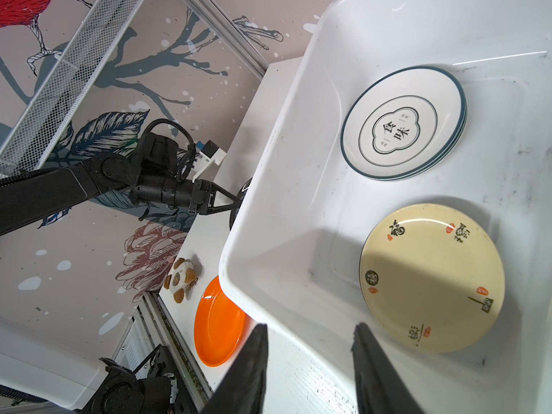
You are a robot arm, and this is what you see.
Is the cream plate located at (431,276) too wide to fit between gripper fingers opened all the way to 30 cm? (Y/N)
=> N
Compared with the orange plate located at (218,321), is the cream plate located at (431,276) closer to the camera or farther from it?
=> Closer
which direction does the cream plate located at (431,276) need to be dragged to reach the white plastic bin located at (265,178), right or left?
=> Left
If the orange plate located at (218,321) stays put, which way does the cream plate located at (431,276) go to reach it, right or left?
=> Left
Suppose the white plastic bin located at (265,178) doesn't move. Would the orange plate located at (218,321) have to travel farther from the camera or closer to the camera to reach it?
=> Closer
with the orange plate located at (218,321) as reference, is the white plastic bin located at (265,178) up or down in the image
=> Up
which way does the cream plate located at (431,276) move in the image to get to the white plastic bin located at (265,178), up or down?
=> Up
